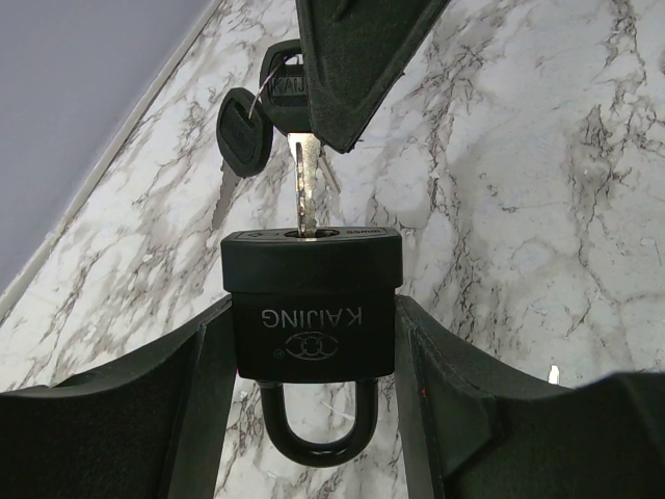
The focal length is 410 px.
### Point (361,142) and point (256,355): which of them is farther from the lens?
That would be point (361,142).

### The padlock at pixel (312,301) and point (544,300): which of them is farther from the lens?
That would be point (544,300).

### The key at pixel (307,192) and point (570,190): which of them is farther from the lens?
That would be point (570,190).

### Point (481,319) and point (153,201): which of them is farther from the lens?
That would be point (153,201).

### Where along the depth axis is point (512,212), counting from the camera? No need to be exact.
About 291 mm.

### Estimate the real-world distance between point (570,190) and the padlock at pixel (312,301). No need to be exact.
Around 243 mm.

